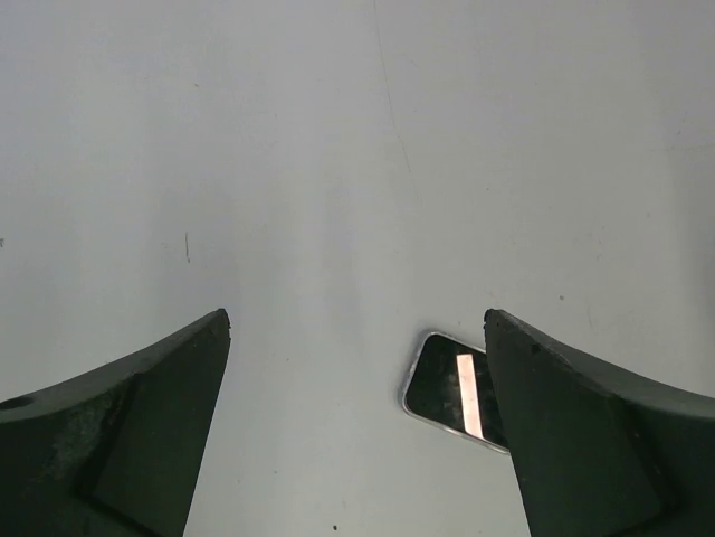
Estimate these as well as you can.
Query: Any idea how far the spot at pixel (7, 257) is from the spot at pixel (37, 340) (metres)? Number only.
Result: 0.069
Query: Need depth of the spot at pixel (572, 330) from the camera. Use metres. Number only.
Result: 0.402
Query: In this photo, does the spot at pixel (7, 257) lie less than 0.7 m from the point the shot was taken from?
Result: yes
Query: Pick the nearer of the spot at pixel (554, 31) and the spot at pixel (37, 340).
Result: spot at pixel (37, 340)
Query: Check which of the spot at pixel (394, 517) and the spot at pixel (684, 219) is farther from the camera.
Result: spot at pixel (684, 219)
